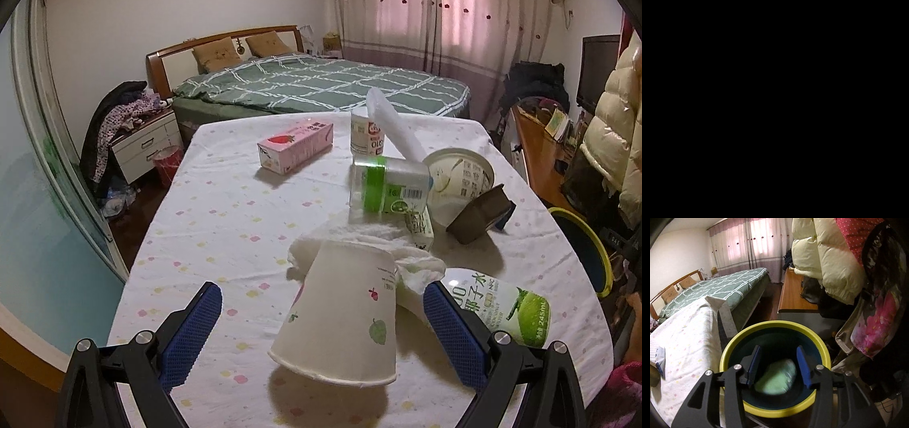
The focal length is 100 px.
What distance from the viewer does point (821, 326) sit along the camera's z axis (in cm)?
59.6

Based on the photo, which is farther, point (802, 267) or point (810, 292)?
point (810, 292)

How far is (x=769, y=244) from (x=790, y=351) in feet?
9.477

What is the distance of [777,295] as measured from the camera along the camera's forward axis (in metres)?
2.181

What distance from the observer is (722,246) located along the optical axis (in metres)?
2.059

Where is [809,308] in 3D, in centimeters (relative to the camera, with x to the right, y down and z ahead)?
(17.9, -8.4, 54.5)

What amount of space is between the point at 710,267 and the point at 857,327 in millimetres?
3935

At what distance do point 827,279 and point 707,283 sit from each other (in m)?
2.416

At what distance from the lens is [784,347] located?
11.40 inches

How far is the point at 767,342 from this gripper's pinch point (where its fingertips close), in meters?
0.162

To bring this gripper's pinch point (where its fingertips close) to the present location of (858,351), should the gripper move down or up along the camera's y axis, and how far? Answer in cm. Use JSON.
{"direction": "down", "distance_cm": 5.3}

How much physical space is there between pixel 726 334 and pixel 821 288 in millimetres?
514

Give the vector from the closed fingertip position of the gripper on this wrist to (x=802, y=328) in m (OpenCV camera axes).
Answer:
(0.061, -0.025, 0.116)

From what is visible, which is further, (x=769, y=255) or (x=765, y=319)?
(x=769, y=255)

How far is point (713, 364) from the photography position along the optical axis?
153 mm

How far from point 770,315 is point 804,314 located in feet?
3.699

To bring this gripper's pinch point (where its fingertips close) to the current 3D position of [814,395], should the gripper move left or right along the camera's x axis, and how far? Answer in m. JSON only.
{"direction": "right", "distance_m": 0.058}

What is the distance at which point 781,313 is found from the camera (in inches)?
22.48

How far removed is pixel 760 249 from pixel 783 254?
0.669 metres

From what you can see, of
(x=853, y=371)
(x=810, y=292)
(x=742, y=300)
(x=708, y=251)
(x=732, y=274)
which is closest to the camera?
(x=853, y=371)

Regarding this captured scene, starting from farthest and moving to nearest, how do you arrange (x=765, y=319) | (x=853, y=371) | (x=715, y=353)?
(x=765, y=319) > (x=853, y=371) > (x=715, y=353)

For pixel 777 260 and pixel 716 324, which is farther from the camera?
pixel 777 260

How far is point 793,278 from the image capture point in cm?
108.6

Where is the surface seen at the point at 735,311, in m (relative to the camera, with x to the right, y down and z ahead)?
(-0.400, -0.116, 0.862)

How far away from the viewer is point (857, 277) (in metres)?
0.135

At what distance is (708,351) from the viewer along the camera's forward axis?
6.34 inches

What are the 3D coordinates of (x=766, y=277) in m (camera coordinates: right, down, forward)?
(-0.237, -0.907, 1.782)
